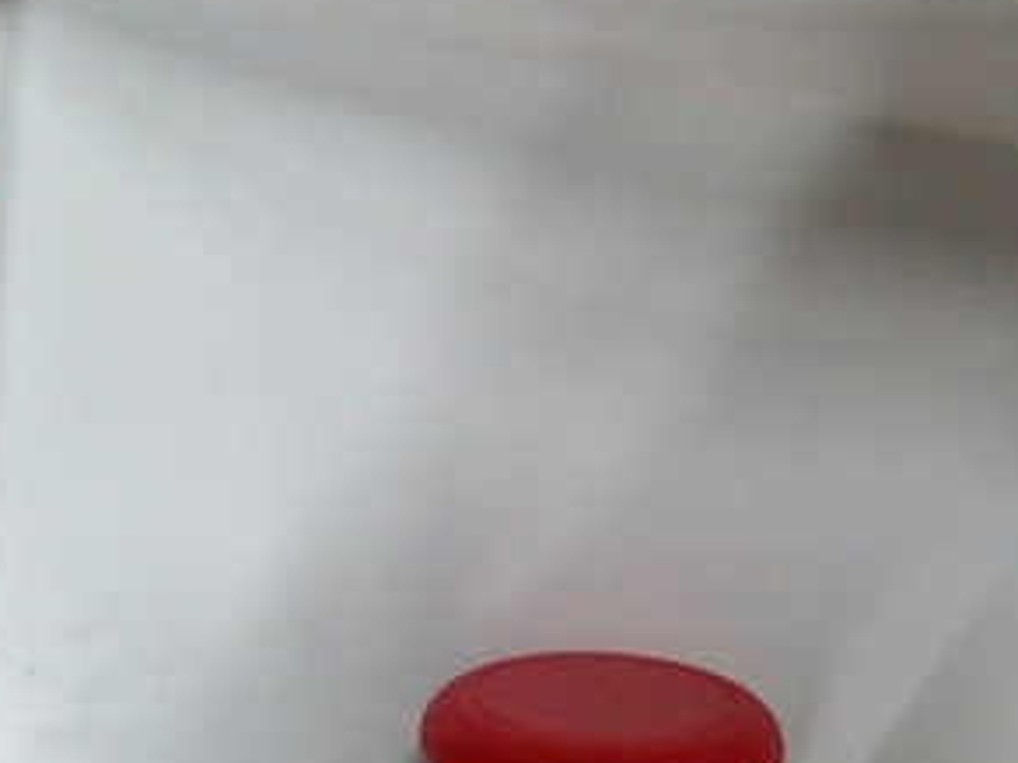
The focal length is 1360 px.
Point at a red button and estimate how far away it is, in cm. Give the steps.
Location: (596, 747)
Opposite edges: (425, 749), (781, 749)
Apparent size = 781 − 425 = 356 px
Physical size ≈ 4.0 cm
Depth = focal length × physical size ÷ apparent size = 1360 × 4.0 ÷ 356 = 15.3 cm
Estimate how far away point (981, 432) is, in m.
0.175
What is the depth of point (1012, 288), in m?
0.170
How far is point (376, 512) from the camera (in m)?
0.167
